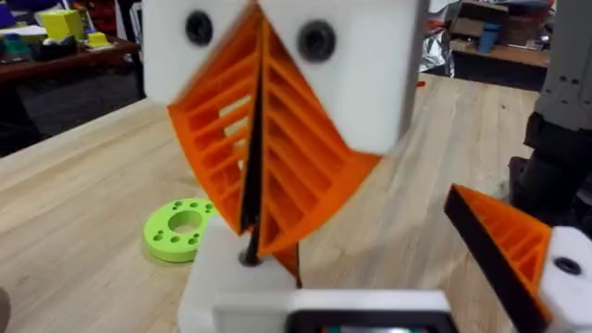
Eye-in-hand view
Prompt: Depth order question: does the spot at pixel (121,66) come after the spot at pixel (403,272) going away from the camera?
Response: Yes

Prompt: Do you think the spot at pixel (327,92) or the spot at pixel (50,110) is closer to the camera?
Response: The spot at pixel (327,92)

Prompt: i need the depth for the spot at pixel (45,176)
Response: Approximately 48.1 cm

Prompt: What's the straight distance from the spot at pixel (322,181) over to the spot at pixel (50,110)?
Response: Approximately 310.3 cm

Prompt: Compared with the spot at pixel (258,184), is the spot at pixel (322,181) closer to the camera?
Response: Yes

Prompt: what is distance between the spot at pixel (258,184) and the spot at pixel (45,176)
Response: Approximately 47.6 cm

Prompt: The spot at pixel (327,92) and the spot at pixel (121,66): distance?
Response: Approximately 380.9 cm

